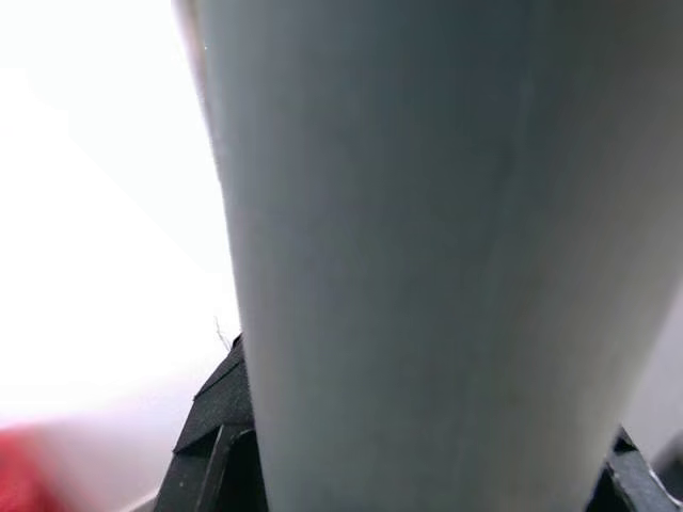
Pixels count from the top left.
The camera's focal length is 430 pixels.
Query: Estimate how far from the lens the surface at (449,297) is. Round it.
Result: 5cm
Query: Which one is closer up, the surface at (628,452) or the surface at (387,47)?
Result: the surface at (387,47)
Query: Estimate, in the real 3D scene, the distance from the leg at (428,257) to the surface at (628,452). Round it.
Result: 5cm
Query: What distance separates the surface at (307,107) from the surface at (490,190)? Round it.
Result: 2cm
